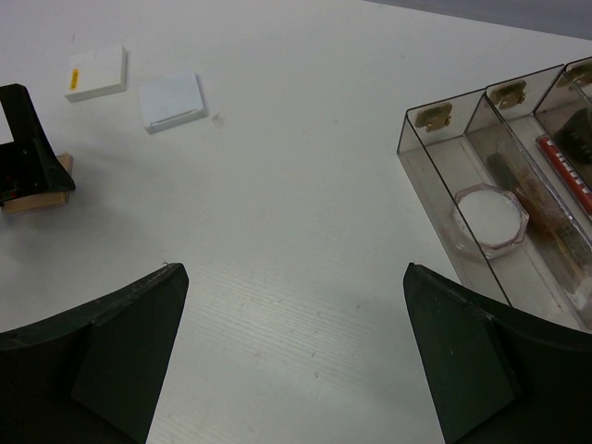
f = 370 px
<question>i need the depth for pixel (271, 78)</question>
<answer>457 millimetres</answer>
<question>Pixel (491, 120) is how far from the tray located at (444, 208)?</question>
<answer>101 millimetres</answer>
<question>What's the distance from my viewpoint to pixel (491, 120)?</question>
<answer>338 millimetres</answer>
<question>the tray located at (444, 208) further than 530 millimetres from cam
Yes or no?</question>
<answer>no</answer>
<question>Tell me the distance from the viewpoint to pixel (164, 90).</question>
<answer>452 millimetres</answer>
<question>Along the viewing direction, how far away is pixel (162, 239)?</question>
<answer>373 millimetres</answer>
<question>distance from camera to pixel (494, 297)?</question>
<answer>276 millimetres</answer>
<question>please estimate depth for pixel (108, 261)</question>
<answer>368 millimetres</answer>
